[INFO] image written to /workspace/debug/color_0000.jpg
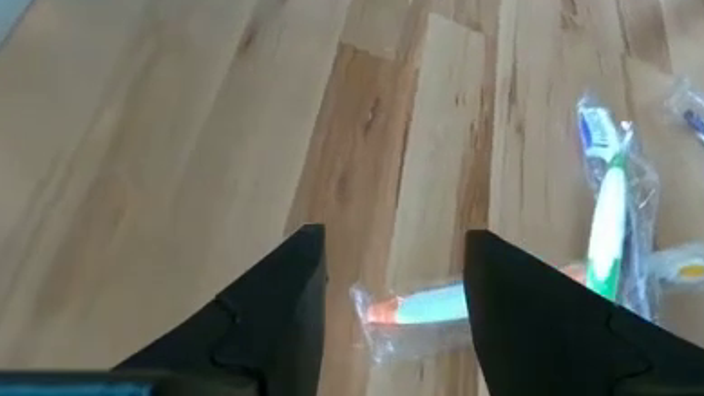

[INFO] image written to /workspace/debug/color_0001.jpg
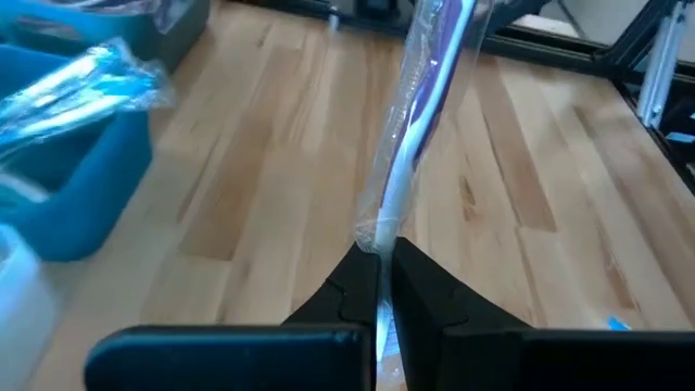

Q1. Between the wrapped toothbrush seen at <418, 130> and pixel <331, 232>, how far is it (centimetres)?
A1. 17.8cm

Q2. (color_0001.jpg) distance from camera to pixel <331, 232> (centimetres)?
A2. 26.9cm

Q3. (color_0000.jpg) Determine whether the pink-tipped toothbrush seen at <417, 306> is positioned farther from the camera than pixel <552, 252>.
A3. No

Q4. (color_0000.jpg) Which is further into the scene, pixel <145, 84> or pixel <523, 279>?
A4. Pixel <145, 84>

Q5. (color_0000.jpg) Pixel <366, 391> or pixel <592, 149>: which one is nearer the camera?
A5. Pixel <366, 391>

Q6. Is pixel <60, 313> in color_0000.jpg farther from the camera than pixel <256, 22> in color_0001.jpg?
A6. No

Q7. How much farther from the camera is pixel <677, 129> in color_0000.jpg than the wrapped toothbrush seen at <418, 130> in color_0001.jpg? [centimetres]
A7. 26.6cm

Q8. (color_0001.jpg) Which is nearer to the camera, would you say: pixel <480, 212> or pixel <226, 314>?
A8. Pixel <226, 314>

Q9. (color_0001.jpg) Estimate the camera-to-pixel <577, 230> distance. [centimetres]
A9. 31.4cm

